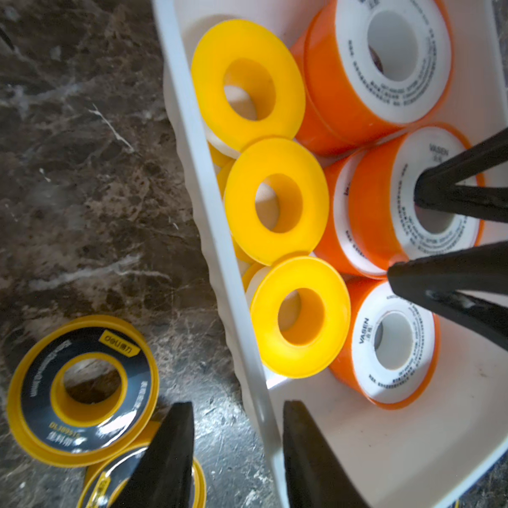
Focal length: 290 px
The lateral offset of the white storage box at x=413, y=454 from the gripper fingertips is 90 mm to the right.
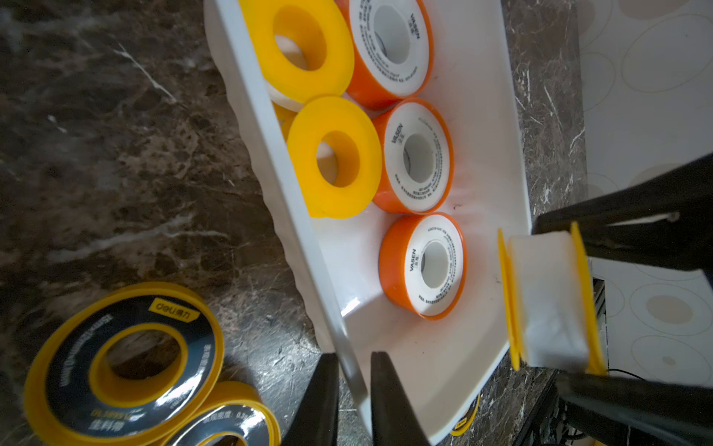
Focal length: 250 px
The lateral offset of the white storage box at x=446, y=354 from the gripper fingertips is 58 mm to the right.
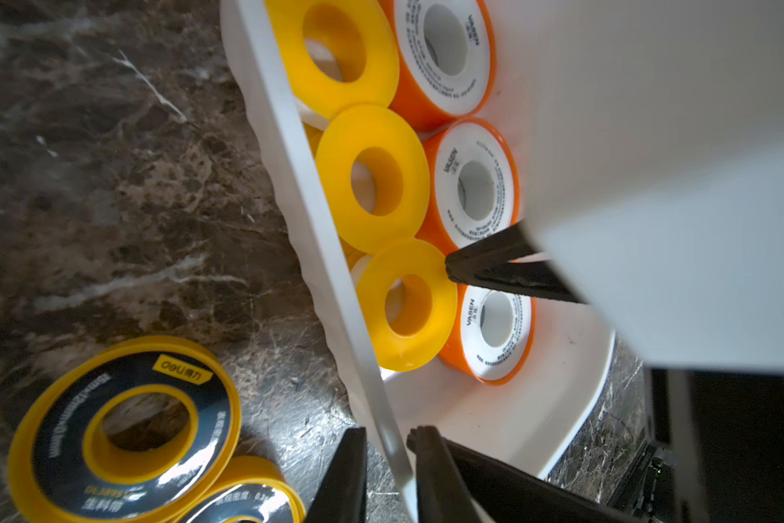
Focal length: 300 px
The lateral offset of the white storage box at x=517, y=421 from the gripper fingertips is 67 mm to the right.
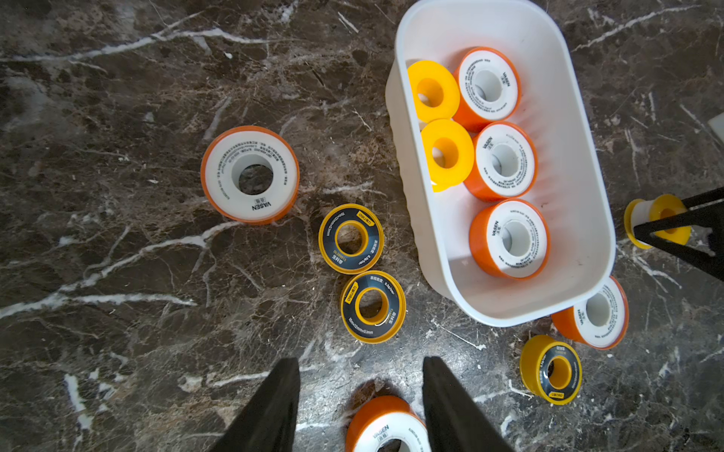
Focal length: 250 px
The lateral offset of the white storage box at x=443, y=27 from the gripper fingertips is 77 mm to the right.
